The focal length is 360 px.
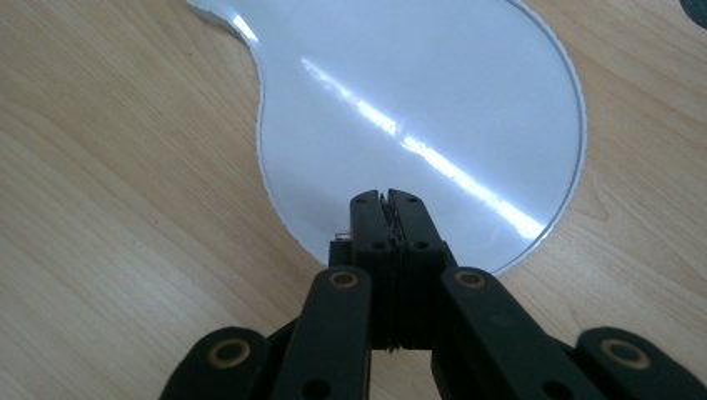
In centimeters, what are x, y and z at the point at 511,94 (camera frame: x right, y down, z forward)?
(8.2, -5.5, 18.8)

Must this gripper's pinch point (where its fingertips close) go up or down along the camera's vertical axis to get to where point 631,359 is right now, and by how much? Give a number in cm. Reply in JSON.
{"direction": "down", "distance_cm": 1.7}

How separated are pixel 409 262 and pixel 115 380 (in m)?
0.226

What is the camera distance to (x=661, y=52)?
7.48 inches

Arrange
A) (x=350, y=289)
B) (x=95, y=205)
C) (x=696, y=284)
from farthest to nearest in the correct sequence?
1. (x=95, y=205)
2. (x=696, y=284)
3. (x=350, y=289)

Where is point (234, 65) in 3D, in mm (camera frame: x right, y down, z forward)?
(-69, -78, 211)

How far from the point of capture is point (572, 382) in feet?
0.151

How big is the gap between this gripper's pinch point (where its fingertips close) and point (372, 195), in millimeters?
17

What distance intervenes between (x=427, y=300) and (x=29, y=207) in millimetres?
259

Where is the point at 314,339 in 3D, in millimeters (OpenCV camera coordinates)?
(-6, 21, 55)

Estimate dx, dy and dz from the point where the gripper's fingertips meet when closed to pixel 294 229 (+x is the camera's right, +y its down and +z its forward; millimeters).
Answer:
(-40, 9, 80)

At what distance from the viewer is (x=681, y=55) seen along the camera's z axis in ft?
0.620

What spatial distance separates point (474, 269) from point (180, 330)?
19.6 centimetres

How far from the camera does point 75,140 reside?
0.220 meters

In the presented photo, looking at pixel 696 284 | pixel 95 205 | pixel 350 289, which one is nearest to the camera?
pixel 350 289

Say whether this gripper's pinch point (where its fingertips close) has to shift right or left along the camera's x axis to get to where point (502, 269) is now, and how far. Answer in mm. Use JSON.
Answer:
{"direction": "right", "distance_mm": 67}

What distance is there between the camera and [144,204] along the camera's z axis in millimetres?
215

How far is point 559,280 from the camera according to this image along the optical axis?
192 mm

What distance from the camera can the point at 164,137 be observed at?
0.215 metres

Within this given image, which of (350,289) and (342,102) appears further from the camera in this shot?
(342,102)

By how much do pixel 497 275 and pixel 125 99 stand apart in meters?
0.239

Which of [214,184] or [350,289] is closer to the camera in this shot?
[350,289]

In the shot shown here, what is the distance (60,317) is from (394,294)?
0.238 m

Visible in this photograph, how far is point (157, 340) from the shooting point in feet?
0.700

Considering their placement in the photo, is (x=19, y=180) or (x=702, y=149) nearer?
(x=702, y=149)

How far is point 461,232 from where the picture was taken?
0.616 feet

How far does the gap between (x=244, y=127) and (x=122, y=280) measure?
4.64 inches
